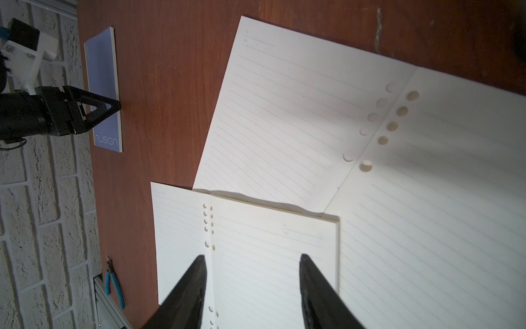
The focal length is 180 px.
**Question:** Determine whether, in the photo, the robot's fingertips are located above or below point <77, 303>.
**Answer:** Above

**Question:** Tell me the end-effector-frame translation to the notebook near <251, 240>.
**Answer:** Left by 0.8 cm, then down by 7.0 cm, then forward by 8.0 cm

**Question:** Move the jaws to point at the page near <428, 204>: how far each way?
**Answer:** Right by 10.5 cm, then up by 1.5 cm

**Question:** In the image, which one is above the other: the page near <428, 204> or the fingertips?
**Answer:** The page near <428, 204>

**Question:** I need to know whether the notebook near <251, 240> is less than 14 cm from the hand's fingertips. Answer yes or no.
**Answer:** Yes

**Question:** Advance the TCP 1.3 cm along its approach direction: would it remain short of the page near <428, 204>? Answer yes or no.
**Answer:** Yes

